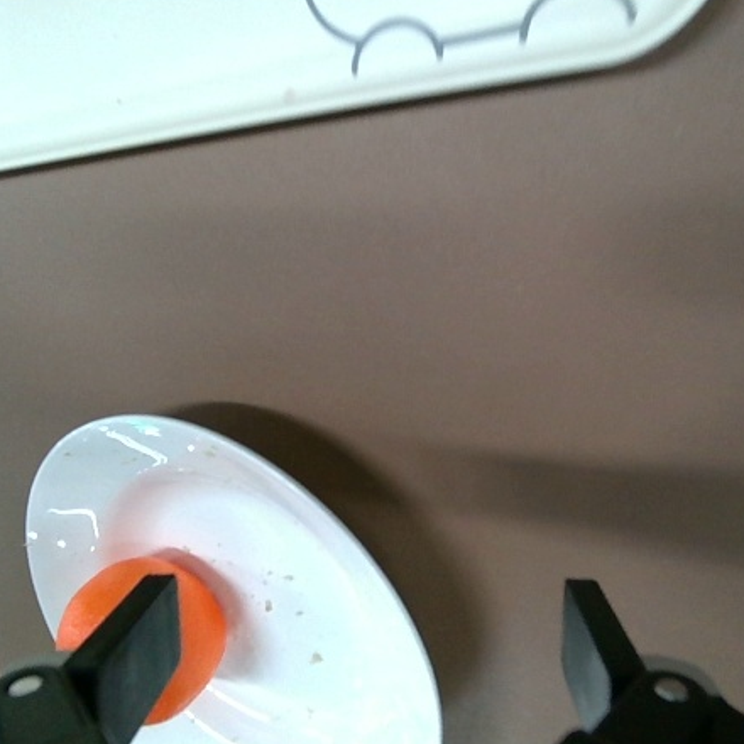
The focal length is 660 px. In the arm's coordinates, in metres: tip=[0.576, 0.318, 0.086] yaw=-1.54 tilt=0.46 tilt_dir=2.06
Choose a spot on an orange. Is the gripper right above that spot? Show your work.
Orange: pixel (203, 628)
Spot straight below the gripper: (485, 451)
Offset right in the image ≈ -0.129 m
Offset up in the image ≈ -0.107 m
Image right, in the arm's axes = (cos(yaw), sin(yaw)) = (cos(-1.54), sin(-1.54)) = (0.031, -1.000)
Image up, in the arm's axes = (-sin(yaw), cos(yaw)) = (1.000, 0.031)
Move = offset right × image right + offset up × image up = -0.129 × (0.031, -1.000) + (-0.107) × (1.000, 0.031) = (-0.111, 0.126) m
Target = tip + move = (0.576, 0.318) + (-0.111, 0.126) = (0.465, 0.444) m
Distance to move = √((-0.111)² + 0.126²) = 0.168 m
Lined up (within 0.02 m)? 0.168 ≥ 0.02, so no
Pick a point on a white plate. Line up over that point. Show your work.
White plate: pixel (323, 675)
Spot straight below the gripper: (485, 451)
Offset right in the image ≈ -0.077 m
Offset up in the image ≈ -0.132 m
Image right, in the arm's axes = (cos(yaw), sin(yaw)) = (cos(-1.54), sin(-1.54)) = (0.031, -1.000)
Image up, in the arm's axes = (-sin(yaw), cos(yaw)) = (1.000, 0.031)
Move = offset right × image right + offset up × image up = -0.077 × (0.031, -1.000) + (-0.132) × (1.000, 0.031) = (-0.134, 0.073) m
Target = tip + move = (0.576, 0.318) + (-0.134, 0.073) = (0.442, 0.391) m
Distance to move = √((-0.134)² + 0.073²) = 0.153 m
Lined up before moving (within 0.02 m)? 0.153 ≥ 0.02, so no
